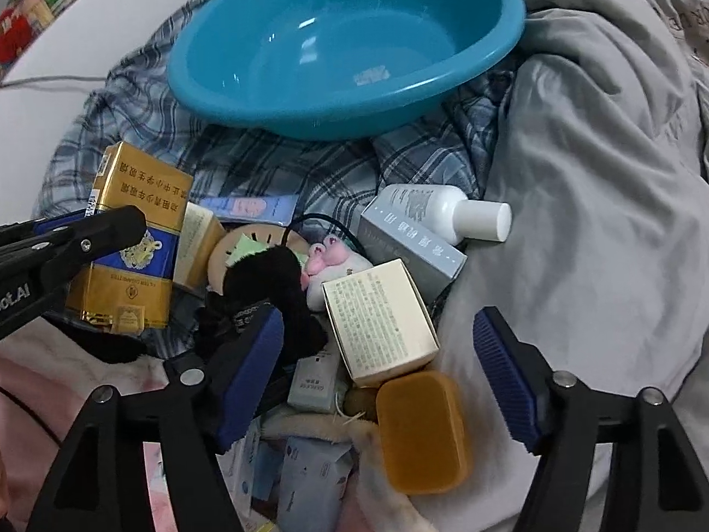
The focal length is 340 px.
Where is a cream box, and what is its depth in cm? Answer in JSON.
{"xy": [379, 323], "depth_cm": 14.9}
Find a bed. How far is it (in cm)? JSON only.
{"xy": [577, 222], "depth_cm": 15.1}
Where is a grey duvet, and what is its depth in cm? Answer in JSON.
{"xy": [622, 185], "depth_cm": 15.0}
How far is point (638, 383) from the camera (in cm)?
11.8
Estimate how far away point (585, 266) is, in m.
0.14
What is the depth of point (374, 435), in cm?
15.6
